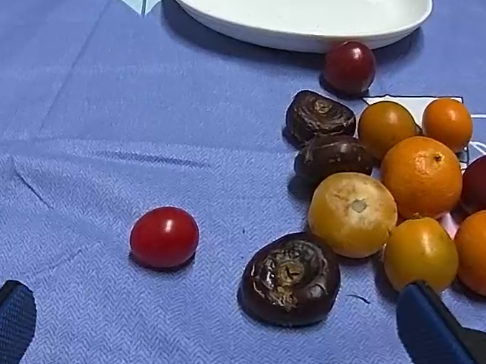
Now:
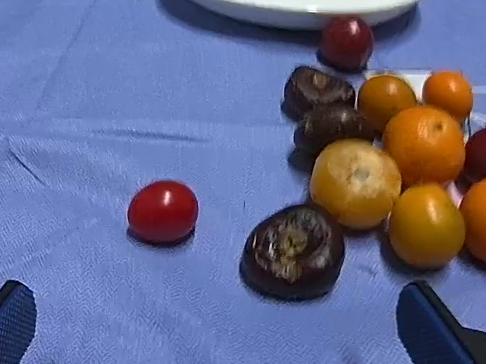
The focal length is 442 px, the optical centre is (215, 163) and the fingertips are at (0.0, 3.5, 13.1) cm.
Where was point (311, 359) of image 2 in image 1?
out of view
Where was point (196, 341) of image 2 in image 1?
out of view
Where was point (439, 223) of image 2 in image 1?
[432, 255]
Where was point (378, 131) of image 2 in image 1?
[377, 160]
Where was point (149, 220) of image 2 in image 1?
[151, 246]
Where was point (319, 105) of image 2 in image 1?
[320, 132]
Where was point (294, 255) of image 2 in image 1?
[290, 284]
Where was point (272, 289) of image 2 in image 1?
[269, 317]
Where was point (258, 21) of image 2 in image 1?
[262, 43]
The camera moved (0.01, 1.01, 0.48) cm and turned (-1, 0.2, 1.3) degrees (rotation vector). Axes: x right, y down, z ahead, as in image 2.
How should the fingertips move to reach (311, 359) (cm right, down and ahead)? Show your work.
Same point in image 1: out of view, so can't triangulate
Depth ≈ 14.2 cm
Right of the camera ≈ 3.4 cm
Down from the camera ≈ 6.9 cm
Offset = (right, down, depth) - fingertips = (3.4, 6.9, 14.2) - (0.0, 3.5, 13.1) = (3.4, 3.4, 1.1) cm
Between the fingers? no
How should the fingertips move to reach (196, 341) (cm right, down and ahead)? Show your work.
Same point in image 1: out of view, so can't triangulate
Depth ≈ 16.0 cm
Right of the camera ≈ -0.7 cm
Down from the camera ≈ 6.8 cm
Offset = (right, down, depth) - fingertips = (-0.7, 6.8, 16.0) - (0.0, 3.5, 13.1) = (-0.7, 3.3, 2.9) cm
Between the fingers? no
